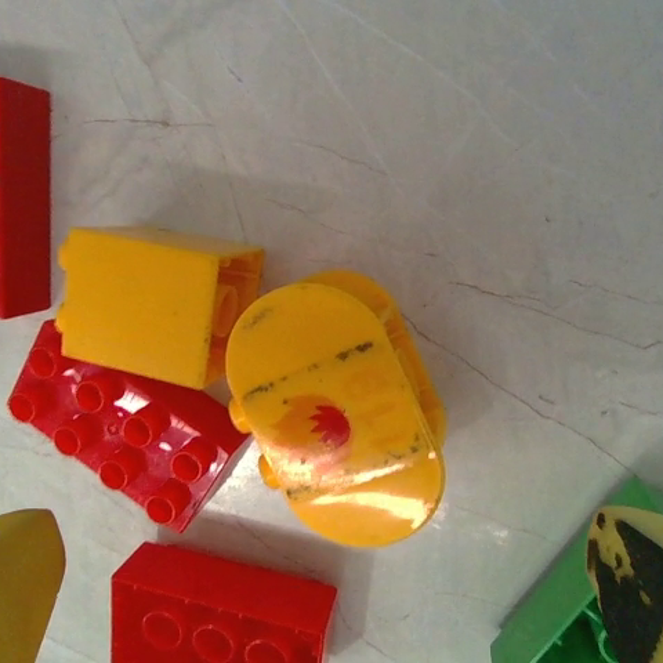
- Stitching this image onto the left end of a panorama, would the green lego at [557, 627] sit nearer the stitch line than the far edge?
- Yes
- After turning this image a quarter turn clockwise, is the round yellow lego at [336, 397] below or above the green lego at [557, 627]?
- Above
